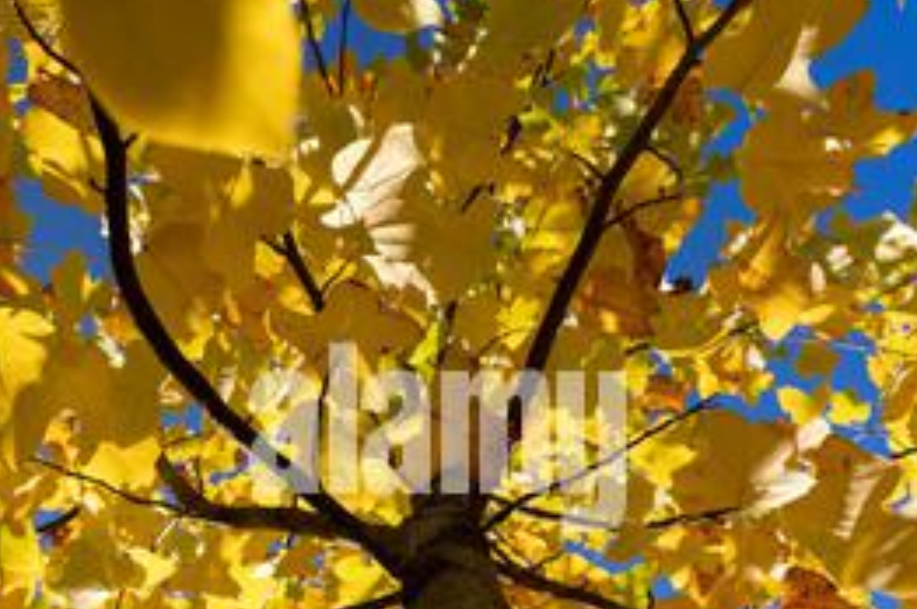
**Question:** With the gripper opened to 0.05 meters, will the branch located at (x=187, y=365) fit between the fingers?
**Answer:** yes

